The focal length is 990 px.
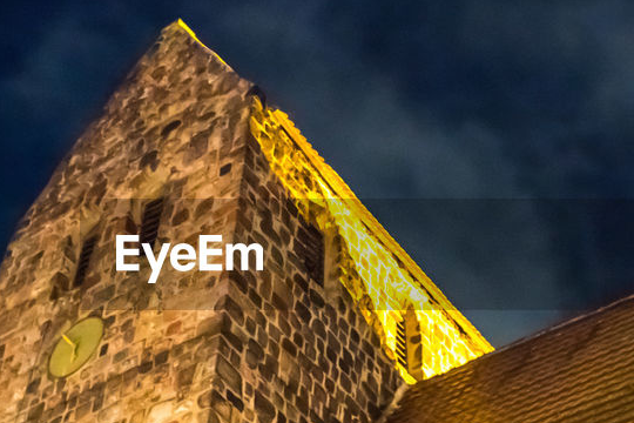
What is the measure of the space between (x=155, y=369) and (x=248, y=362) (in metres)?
0.88

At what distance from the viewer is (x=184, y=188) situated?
36.8 ft

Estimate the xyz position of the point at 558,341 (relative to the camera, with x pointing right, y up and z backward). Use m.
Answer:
(2.62, -1.41, -10.73)

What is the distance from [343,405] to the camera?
414 inches

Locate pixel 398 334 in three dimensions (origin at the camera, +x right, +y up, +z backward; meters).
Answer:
(1.04, -1.57, -12.61)

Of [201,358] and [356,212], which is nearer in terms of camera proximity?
[201,358]

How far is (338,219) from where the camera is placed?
1213 centimetres

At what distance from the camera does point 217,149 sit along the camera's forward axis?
11278mm

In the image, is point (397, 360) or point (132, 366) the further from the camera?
point (397, 360)

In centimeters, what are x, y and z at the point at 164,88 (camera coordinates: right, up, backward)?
(-195, 156, -1274)

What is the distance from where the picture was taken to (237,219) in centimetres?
1024

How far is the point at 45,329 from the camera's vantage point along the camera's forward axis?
1100 centimetres

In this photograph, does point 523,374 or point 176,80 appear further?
point 176,80

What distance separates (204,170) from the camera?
36.7 feet

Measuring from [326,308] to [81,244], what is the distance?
3059 millimetres

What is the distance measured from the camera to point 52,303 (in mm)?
11233

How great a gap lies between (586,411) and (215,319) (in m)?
3.42

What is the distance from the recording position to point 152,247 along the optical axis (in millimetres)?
10769

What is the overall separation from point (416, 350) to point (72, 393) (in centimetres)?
475

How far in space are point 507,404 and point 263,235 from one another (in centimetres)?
307

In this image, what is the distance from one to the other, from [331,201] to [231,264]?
9.20 feet
